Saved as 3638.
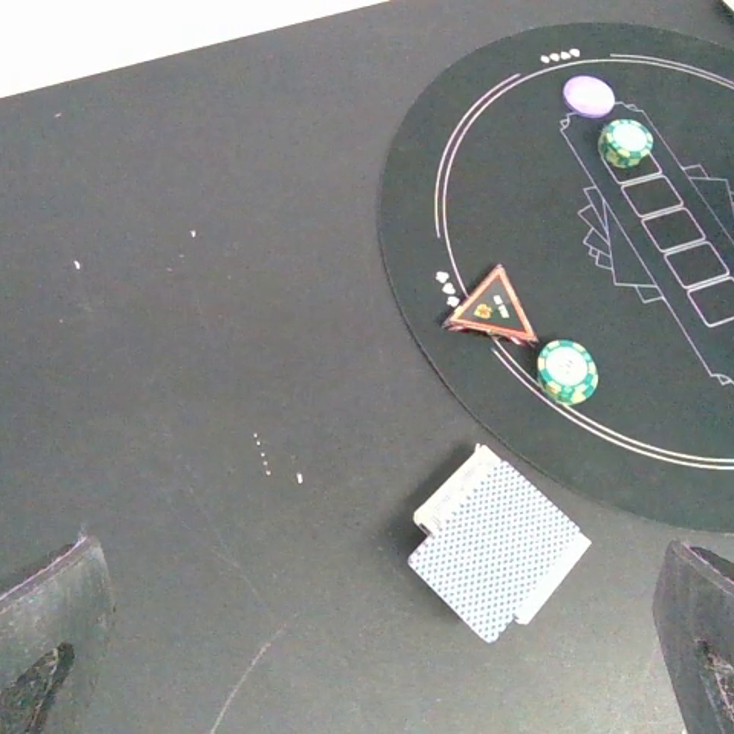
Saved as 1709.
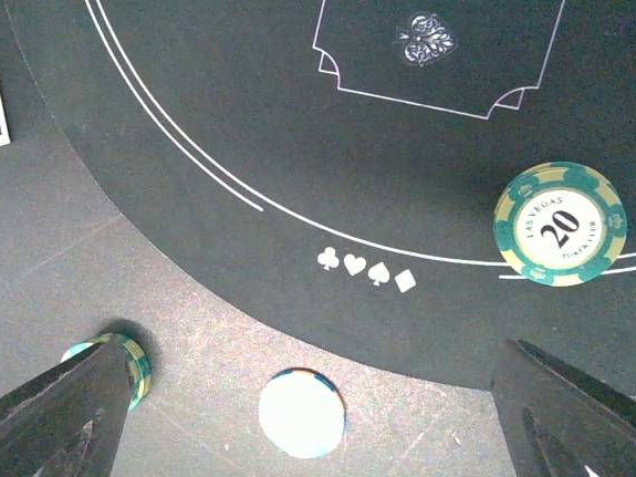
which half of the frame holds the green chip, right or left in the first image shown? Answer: Right.
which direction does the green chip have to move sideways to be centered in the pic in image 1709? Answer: Left.
